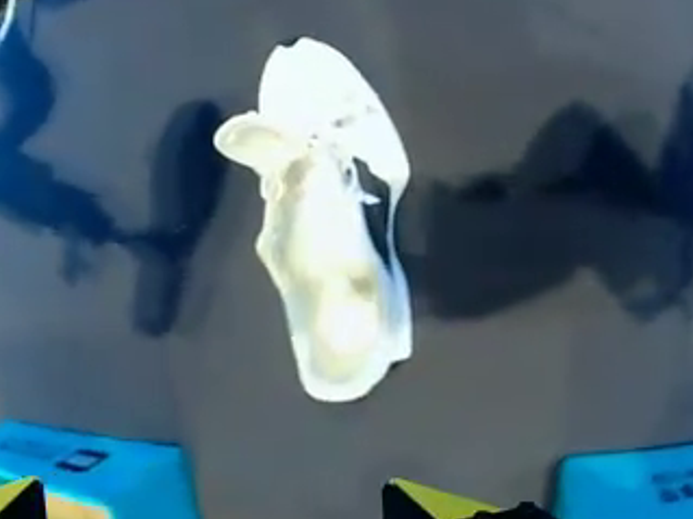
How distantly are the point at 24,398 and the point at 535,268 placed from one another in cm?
68.3

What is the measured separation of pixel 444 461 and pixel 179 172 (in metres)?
0.387

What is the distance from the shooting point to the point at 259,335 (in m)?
0.436

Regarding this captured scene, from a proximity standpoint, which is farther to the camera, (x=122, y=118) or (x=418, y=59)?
(x=122, y=118)

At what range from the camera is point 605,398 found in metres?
0.364

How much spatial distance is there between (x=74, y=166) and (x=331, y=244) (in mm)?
359

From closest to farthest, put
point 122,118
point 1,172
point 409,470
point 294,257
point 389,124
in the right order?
point 294,257 < point 389,124 < point 409,470 < point 122,118 < point 1,172

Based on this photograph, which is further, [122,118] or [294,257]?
[122,118]

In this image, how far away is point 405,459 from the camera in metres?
0.412

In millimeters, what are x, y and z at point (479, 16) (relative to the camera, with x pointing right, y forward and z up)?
(133, 364, 217)

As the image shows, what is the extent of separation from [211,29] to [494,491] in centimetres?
53.5

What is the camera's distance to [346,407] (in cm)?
42.2

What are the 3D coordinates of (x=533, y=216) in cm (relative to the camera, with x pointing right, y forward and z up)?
(16.2, 37.1, 3.9)

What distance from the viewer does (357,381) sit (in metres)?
0.311

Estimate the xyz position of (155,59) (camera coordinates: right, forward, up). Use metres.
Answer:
(-0.192, 0.436, 0.224)

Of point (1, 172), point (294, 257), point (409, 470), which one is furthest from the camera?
point (1, 172)

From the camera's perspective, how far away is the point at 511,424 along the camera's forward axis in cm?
38.7

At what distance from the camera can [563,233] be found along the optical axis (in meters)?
0.366

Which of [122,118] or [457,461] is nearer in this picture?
[457,461]

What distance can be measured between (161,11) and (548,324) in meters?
0.495

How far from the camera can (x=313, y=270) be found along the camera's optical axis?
0.332 m

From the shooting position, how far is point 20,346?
1.722 ft

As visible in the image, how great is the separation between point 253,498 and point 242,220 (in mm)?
305
